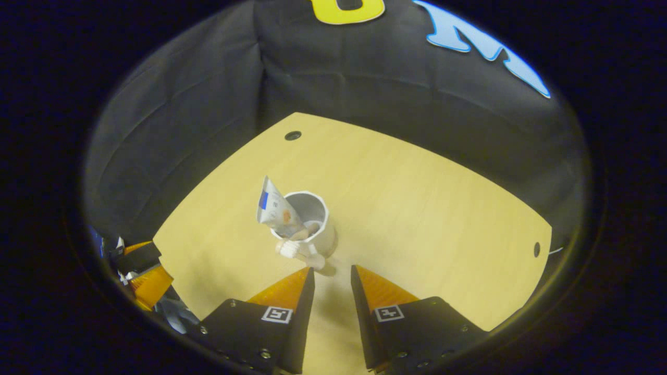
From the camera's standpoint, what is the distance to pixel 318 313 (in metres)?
0.21

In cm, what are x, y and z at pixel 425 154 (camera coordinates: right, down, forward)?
(26.0, -12.1, 41.5)

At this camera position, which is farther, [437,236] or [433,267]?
[437,236]

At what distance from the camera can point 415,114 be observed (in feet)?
1.29

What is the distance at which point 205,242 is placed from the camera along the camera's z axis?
1.016 ft

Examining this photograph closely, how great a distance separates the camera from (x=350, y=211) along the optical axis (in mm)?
332

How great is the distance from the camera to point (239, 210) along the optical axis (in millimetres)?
359

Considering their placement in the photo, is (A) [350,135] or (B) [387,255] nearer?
(B) [387,255]

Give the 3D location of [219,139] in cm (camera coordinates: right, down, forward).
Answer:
(-63.1, -32.6, 71.2)

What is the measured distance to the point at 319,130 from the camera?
0.52 m

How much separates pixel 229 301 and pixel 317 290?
21.6 cm

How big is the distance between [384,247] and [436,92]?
0.44 m

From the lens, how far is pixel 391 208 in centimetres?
32.6

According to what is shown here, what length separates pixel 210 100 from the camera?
1.730 feet

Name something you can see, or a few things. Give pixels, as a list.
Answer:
- cup (322, 232)

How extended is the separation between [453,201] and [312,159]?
0.38 m

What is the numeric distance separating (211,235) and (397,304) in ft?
1.41
